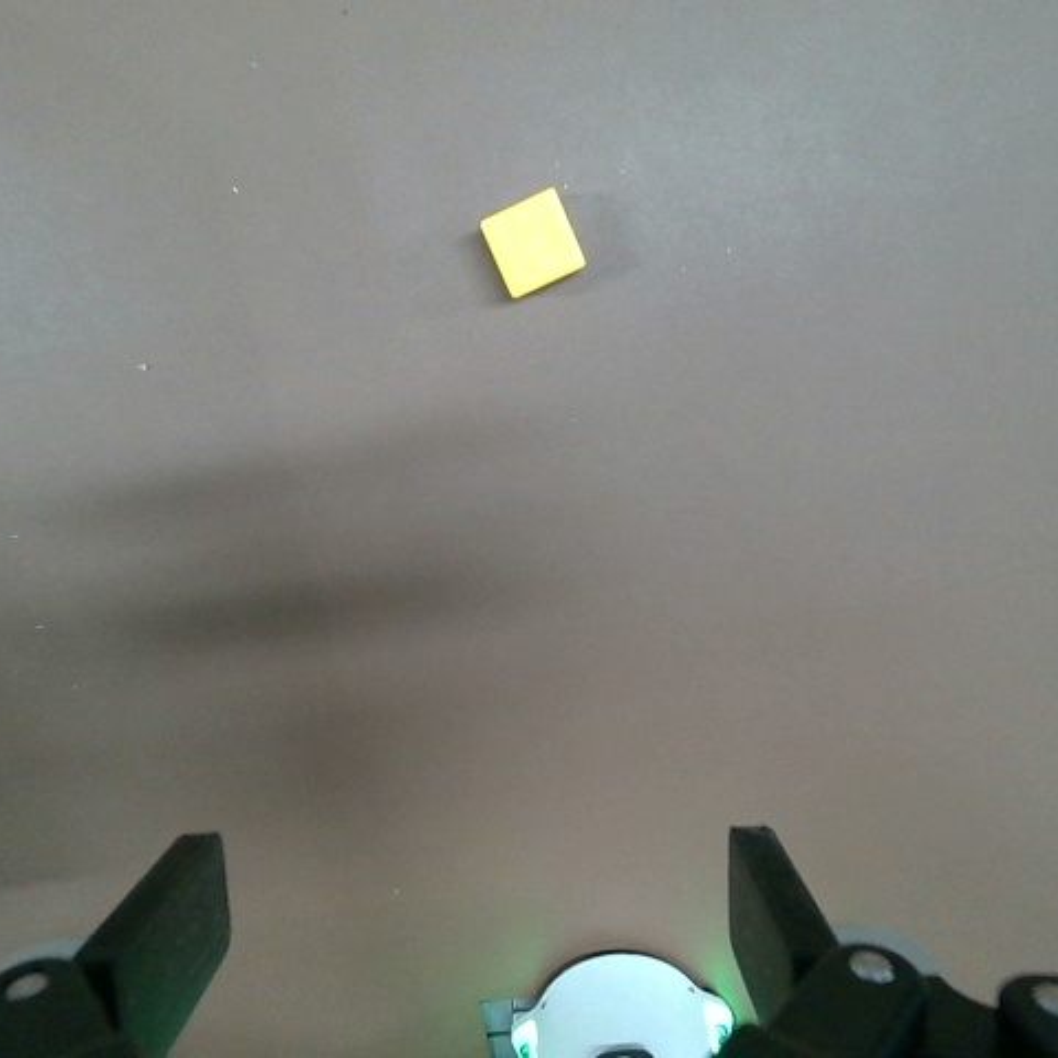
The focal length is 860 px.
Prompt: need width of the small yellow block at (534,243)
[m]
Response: approx. 0.052 metres

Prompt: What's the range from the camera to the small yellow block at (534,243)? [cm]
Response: approx. 51.4 centimetres

